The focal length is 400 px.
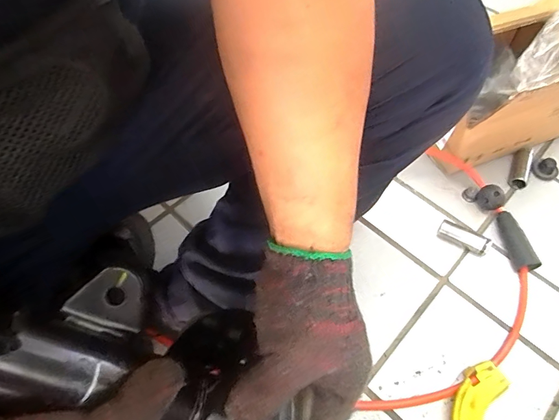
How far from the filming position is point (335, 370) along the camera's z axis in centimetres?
25.9

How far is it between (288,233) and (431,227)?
0.460 m

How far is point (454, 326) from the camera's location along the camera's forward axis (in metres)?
0.576

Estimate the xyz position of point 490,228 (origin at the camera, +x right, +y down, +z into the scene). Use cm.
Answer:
(36.8, 3.2, 65.9)

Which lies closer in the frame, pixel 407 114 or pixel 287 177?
pixel 287 177

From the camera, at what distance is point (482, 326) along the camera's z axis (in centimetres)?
57.4

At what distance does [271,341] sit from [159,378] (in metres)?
0.070

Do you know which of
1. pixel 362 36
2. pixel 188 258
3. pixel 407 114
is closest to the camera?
pixel 362 36

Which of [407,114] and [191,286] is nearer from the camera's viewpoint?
[407,114]

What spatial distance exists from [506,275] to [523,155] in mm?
246

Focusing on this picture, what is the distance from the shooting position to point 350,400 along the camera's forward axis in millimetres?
266

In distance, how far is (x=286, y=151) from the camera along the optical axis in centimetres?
25.5

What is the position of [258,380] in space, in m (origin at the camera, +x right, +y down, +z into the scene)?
(-0.013, 0.109, 0.253)

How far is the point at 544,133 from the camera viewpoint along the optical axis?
2.299ft

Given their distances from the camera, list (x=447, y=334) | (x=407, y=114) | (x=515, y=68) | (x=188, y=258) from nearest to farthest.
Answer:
1. (x=407, y=114)
2. (x=188, y=258)
3. (x=447, y=334)
4. (x=515, y=68)

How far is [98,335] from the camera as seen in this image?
265mm

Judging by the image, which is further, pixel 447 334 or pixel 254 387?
pixel 447 334

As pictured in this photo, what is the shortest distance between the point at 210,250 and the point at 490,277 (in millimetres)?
452

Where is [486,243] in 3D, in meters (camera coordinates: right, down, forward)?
(0.337, 0.055, 0.618)

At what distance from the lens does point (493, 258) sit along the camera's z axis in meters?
0.633

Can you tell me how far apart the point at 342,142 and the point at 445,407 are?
1.478ft

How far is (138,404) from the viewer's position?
0.768 feet

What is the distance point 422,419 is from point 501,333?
179 mm
